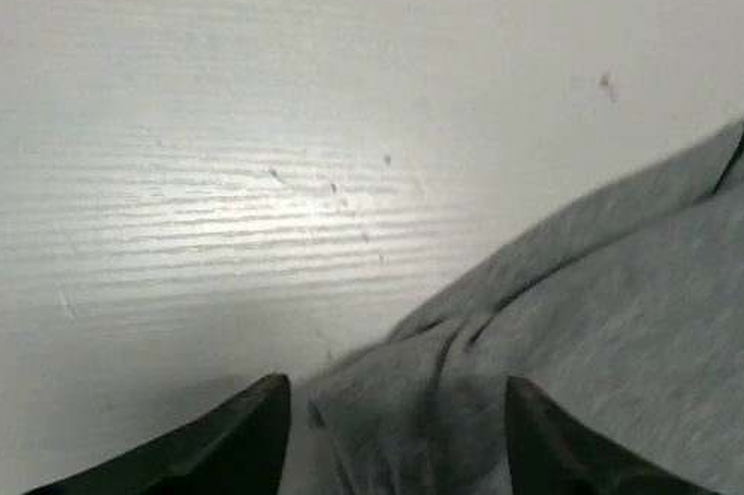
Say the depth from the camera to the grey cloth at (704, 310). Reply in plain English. Close to 19 centimetres.
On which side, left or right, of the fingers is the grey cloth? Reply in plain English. The grey cloth? right.
